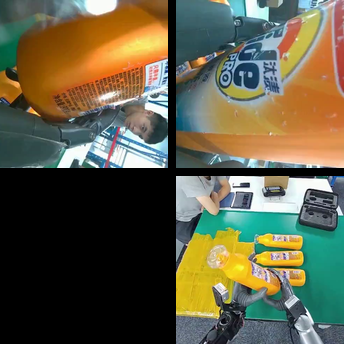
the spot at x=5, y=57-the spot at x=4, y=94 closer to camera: the spot at x=4, y=94
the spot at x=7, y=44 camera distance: 31 centimeters
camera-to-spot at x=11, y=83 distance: 28 centimeters
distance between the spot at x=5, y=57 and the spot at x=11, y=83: 7 centimeters
